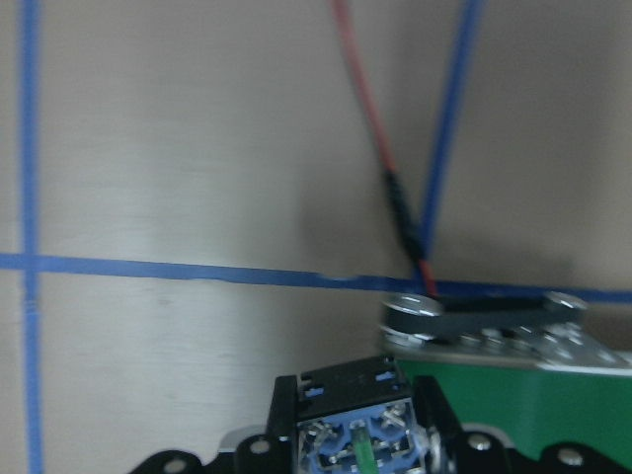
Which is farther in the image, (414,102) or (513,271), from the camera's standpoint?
(513,271)

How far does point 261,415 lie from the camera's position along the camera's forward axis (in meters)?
0.308

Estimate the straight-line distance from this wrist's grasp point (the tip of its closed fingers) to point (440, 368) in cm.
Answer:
8.3

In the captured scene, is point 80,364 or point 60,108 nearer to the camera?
point 60,108

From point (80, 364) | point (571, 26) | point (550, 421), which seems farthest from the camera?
point (80, 364)

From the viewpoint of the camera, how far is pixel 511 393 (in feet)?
0.766

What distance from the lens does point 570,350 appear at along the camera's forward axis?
0.232m

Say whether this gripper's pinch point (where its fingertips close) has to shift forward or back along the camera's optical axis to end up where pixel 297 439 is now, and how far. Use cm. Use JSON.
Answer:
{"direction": "back", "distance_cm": 2.0}

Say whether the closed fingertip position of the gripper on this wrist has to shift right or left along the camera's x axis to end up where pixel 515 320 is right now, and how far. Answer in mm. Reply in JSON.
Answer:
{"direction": "right", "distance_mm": 85}

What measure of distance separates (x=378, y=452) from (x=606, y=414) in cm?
16.9

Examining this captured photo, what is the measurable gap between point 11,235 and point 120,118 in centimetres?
9.7

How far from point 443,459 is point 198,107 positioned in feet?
0.721

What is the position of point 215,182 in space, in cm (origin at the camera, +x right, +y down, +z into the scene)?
(-6.1, -3.4, 27.2)

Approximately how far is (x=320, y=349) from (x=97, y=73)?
0.210m

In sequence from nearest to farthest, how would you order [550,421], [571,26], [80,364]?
1. [550,421]
2. [571,26]
3. [80,364]

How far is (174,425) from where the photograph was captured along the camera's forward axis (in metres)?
0.307

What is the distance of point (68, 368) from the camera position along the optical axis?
294mm

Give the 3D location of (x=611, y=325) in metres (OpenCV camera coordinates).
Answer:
(0.197, 0.058, 0.307)

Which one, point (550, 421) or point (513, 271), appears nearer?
point (550, 421)

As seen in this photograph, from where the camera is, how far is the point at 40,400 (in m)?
0.297

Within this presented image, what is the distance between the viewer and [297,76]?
0.261 m

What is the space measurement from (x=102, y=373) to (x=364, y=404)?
0.222m

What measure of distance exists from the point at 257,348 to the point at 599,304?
229 mm

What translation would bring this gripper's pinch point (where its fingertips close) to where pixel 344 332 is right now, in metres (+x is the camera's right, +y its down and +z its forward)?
(0.004, 0.003, 0.135)

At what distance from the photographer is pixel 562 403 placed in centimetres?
23.7

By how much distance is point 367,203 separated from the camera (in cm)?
28.0

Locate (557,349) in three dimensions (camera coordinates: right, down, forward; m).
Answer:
(0.120, 0.056, 0.231)
